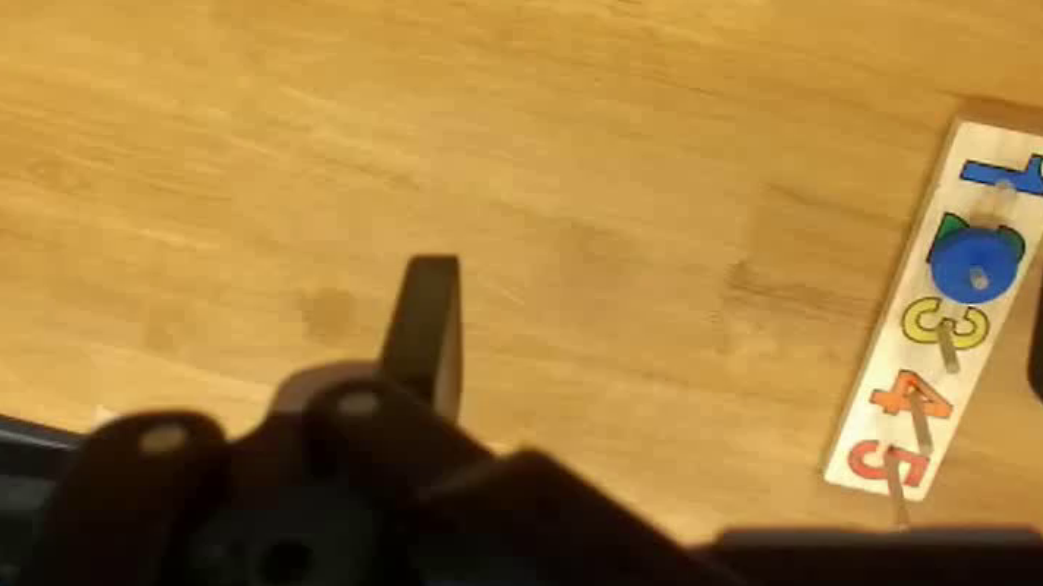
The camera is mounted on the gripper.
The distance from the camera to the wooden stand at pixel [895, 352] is 54 cm.
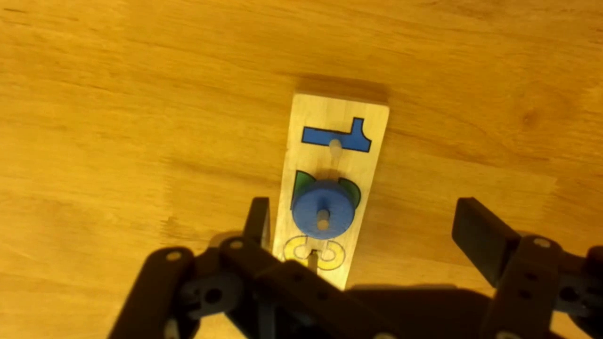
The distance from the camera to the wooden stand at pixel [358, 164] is 20 cm.
